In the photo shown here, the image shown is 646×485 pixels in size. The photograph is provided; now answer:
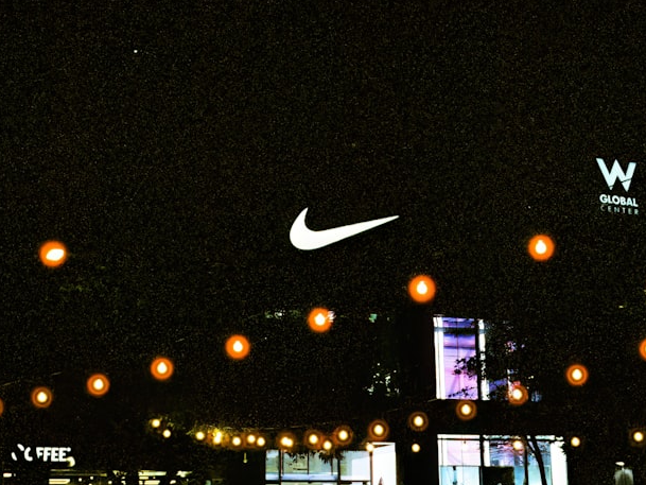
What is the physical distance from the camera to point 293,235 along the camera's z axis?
37.9 ft

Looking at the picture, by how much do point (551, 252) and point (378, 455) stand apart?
22810 millimetres

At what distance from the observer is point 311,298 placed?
480 inches

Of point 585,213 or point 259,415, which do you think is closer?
point 259,415

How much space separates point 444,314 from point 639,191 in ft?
83.9

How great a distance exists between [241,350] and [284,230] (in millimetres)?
3593

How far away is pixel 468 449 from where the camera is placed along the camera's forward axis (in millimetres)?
30651

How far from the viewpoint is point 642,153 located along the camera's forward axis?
176ft

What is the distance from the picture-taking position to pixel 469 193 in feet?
54.0

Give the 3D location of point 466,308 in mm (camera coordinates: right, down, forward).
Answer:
(2710, 1244, 17737)

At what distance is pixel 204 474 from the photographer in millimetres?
24580

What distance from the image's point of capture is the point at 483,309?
61.0 feet

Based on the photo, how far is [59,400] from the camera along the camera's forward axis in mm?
18206

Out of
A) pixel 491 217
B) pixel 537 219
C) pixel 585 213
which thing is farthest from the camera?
pixel 585 213

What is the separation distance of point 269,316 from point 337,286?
6.31 meters

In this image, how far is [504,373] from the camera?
20075 millimetres

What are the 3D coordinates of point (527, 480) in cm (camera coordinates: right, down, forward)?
(623, 722, 2854)

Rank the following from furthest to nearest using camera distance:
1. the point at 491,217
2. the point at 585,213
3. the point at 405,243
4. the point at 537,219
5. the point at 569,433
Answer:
the point at 585,213, the point at 537,219, the point at 569,433, the point at 491,217, the point at 405,243

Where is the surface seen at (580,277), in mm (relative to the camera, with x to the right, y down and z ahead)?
(4658, 633, 16878)

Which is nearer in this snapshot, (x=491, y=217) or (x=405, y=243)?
(x=405, y=243)

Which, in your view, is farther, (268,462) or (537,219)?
(537,219)

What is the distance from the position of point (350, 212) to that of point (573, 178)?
134 feet

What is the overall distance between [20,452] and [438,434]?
15820mm
